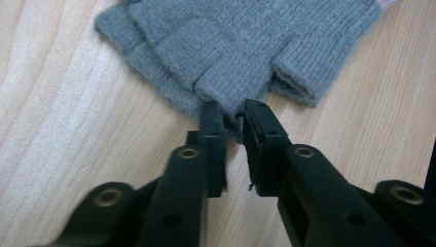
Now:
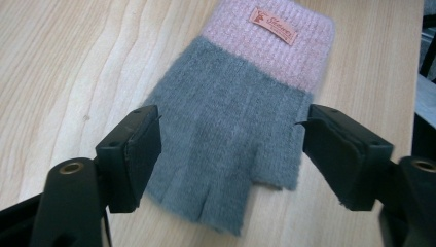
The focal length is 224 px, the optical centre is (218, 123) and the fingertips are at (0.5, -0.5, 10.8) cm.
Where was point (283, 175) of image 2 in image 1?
[311, 77]
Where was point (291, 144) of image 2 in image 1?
[333, 52]
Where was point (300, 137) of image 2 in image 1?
[346, 50]
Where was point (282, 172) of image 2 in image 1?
[311, 74]
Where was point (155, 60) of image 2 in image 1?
out of view
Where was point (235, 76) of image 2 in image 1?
out of view
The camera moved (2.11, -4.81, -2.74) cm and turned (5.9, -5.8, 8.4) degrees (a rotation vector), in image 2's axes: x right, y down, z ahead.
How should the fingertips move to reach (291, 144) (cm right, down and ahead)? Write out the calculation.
Same point in image 1: (333, 52)
Lens distortion: small
Corrected for the turn = (333, 52) rotated by (-5.9, 5.8, -8.4) degrees = (348, 55)
Disparity in y = 55 - 144 = -89 px
Pixels from centre = 55 - 123 = -68 px
Depth = (focal length × move down - pixels from centre × move ahead) / disparity = (224 × (-4.81) - (-68) × (-2.74)) / (-89) = (-1077.44 - 186.32) / (-89) = -1263.76 / (-89) = 14.2 cm
Right of the camera = (x - centre x) × depth / focal length = (291 - 218) × 14.2 / 224 = 4.6 cm
Down from the camera = (y - centre y) × depth / focal length = (144 - 123) × 14.2 / 224 = 1.3 cm
Offset = (right, down, depth) - fingertips = (4.6, 1.3, 14.2) - (0.5, -0.5, 10.8) = (4.1, 1.8, 3.4) cm
Between the fingers? no
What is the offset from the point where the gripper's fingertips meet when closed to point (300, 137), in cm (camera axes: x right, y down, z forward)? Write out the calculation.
Same point in image 1: (346, 50)
Lens distortion: small
Corrected for the turn = (346, 50) rotated by (-5.9, 5.8, -8.4) degrees = (362, 51)
Disparity in y = 51 - 137 = -86 px
Pixels from centre = 51 - 123 = -72 px
Depth = (focal length × move down - pixels from centre × move ahead) / disparity = (224 × (-4.81) - (-72) × (-2.74)) / (-86) = (-1077.44 - 197.28) / (-86) = -1274.72 / (-86) = 14.8 cm
Right of the camera = (x - centre x) × depth / focal length = (300 - 218) × 14.8 / 224 = 5.4 cm
Down from the camera = (y - centre y) × depth / focal length = (137 - 123) × 14.8 / 224 = 0.9 cm
Offset = (right, down, depth) - fingertips = (5.4, 0.9, 14.8) - (0.5, -0.5, 10.8) = (4.9, 1.4, 4.0) cm
Between the fingers? no
